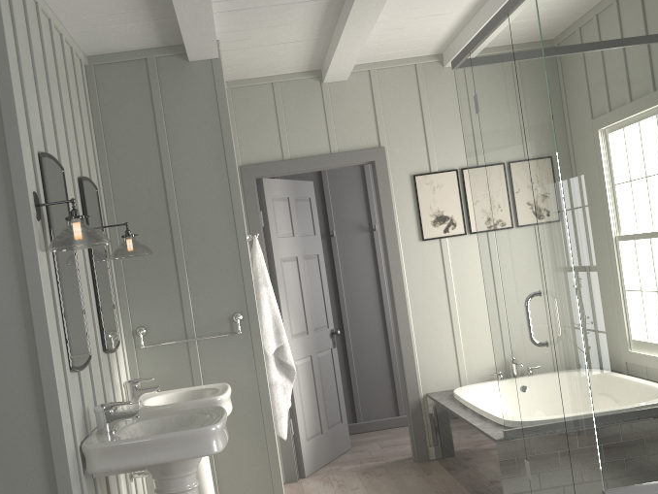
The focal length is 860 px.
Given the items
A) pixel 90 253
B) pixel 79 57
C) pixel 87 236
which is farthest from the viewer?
pixel 79 57

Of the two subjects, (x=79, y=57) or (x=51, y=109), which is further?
(x=79, y=57)

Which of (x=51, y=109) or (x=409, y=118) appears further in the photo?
(x=409, y=118)

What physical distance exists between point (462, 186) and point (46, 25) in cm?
314

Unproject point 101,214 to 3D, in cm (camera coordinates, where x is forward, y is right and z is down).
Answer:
(445, -119, -17)

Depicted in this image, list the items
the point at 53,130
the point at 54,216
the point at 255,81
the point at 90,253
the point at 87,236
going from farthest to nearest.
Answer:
the point at 255,81, the point at 90,253, the point at 53,130, the point at 54,216, the point at 87,236

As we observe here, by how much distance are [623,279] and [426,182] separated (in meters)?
2.94

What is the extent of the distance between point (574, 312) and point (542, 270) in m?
0.31

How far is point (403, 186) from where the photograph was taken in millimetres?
5984

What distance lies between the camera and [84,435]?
3362 millimetres

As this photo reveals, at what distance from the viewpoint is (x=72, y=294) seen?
11.3 feet

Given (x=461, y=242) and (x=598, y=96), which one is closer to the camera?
(x=598, y=96)

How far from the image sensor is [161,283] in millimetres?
4799

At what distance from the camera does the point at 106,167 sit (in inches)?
188

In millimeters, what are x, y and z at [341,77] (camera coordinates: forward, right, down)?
(5842, 81, -1143)

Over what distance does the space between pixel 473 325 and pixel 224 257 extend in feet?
6.66

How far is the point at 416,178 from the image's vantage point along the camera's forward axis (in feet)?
19.6

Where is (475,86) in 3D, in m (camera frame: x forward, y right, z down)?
(4.01, 0.67, -0.74)

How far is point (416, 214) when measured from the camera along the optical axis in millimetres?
5985

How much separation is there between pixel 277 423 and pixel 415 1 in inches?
97.6

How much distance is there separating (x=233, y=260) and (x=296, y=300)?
137cm

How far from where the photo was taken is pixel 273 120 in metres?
5.91

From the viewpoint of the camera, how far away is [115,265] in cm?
477
